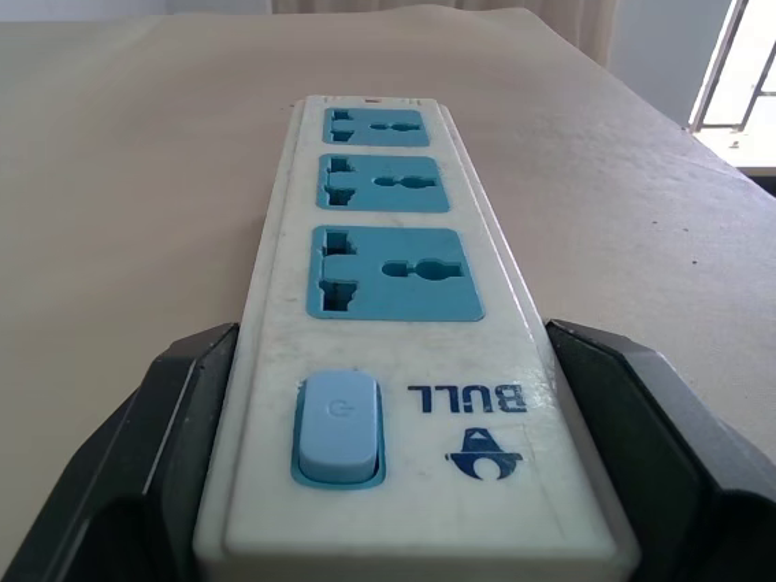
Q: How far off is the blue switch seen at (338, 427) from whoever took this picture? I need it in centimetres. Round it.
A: 7
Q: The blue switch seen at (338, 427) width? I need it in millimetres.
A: 12
